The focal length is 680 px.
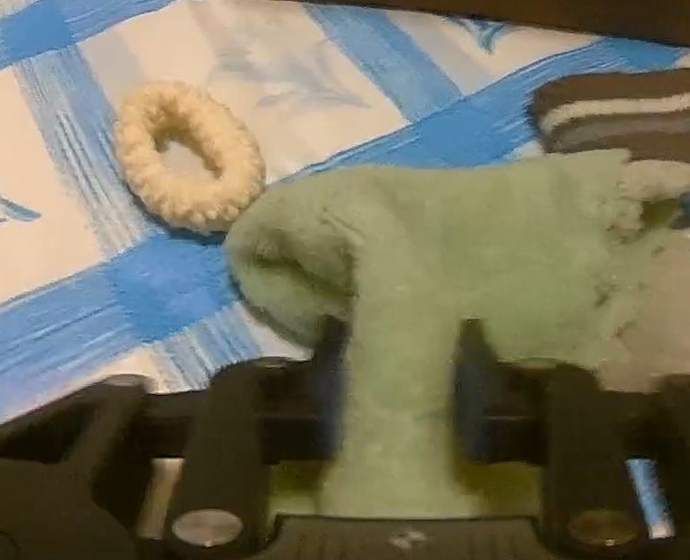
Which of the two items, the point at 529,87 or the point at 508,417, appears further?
the point at 529,87

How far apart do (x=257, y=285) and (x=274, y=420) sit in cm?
8.2

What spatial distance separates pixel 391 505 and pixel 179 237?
0.106 m

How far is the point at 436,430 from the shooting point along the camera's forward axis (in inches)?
4.73

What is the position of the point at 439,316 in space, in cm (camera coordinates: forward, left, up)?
(13.1, -1.8, -0.7)

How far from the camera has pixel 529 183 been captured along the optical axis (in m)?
0.162

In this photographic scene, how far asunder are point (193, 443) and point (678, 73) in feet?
0.764

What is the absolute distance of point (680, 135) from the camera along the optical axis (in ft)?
0.703

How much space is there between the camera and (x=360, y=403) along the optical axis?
121mm

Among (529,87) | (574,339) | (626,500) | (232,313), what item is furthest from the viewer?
(529,87)

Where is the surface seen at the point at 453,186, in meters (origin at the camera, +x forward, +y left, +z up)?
(0.156, -0.025, 0.022)

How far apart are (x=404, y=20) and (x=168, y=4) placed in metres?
0.091

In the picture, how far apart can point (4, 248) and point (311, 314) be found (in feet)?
0.302

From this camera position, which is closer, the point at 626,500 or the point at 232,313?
the point at 626,500

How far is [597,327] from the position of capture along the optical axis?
164 millimetres

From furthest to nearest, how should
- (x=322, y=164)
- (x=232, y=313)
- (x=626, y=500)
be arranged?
(x=322, y=164) → (x=232, y=313) → (x=626, y=500)

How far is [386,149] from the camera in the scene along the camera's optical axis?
21.6 cm

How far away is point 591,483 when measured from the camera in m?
0.069

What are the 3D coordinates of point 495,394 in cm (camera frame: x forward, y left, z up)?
(10.0, -2.2, -1.8)

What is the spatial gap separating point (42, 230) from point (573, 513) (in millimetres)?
166

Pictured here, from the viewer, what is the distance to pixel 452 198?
15.3 centimetres

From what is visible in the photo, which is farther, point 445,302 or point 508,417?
point 445,302

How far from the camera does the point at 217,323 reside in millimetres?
179
